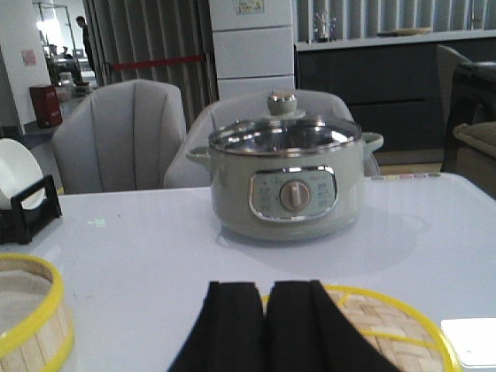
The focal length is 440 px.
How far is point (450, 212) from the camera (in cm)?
72.9
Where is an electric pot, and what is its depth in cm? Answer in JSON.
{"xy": [287, 177], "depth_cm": 58.9}
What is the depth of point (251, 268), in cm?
59.5
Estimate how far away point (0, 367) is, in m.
0.374
